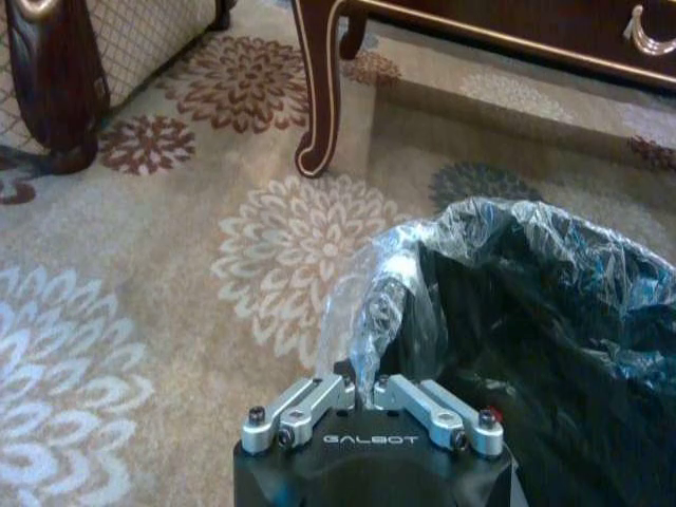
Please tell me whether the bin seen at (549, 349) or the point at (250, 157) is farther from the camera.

The point at (250, 157) is farther.

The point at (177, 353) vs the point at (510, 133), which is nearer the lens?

the point at (177, 353)

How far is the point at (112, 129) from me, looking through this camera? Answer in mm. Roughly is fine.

Maybe 815 millimeters.

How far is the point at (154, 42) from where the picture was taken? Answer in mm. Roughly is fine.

The camera is 905 millimeters from the point at (154, 42).

